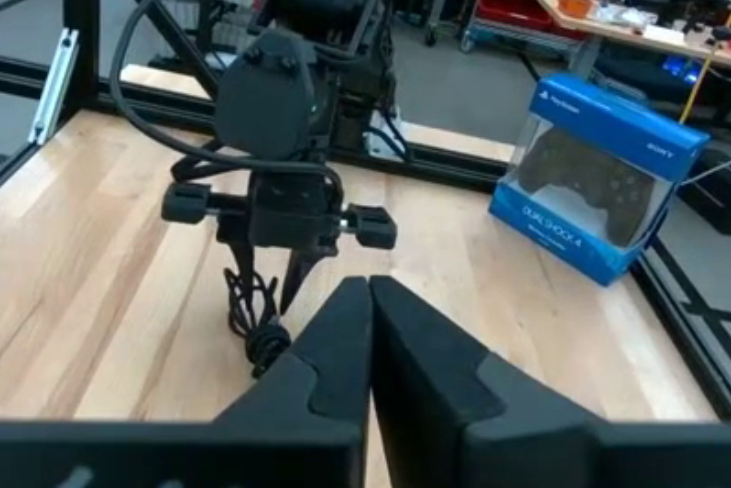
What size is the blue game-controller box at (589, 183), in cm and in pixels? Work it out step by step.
Physical size ≈ 19.2 cm
Opposite edges: (557, 254), (628, 99)
Size in the image = √((628 - 557)² + (254 - 99)²) = 170 px
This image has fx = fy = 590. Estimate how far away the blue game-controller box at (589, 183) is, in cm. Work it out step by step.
Distance from the camera = focal length × physical size / size in the image = 590 × 19.2 / 170 = 66.6 cm
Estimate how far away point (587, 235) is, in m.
0.670
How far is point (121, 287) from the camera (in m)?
0.526
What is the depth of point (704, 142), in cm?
58.4
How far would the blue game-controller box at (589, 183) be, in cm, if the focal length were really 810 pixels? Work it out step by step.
Distance from the camera = focal length × physical size / size in the image = 810 × 19.2 / 170 = 91.5 cm
